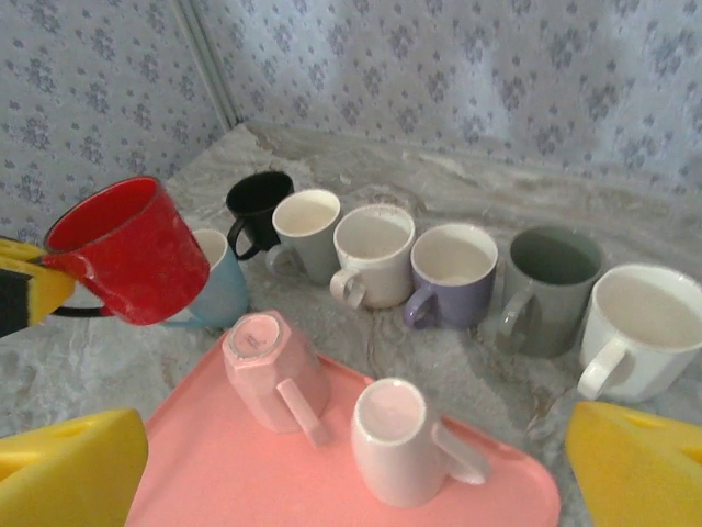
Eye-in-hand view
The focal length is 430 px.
If the white mug at 400,440 and the pink mug at 275,368 were packed into a tray keeping their left-to-right order from the photo, which end would the pink mug at 275,368 go in, left or right? Answer in JSON.
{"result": "left"}
Numbering them 1 and 2 from the right in this photo, which gets number 1, the pink mug at 275,368 or the white mug at 400,440? Answer in JSON.
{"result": "the white mug"}
